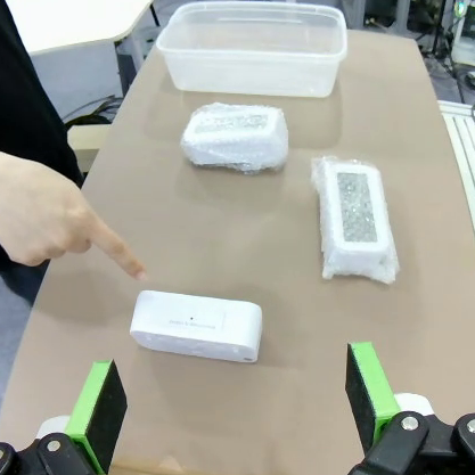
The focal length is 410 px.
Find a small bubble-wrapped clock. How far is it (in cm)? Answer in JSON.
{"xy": [235, 137], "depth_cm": 56.3}
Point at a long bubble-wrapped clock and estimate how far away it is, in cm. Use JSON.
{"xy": [352, 215], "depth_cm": 48.9}
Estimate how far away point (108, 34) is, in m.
0.91
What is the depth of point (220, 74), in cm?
67.9
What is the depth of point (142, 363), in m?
0.46
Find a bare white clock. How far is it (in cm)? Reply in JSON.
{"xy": [196, 326], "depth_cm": 40.8}
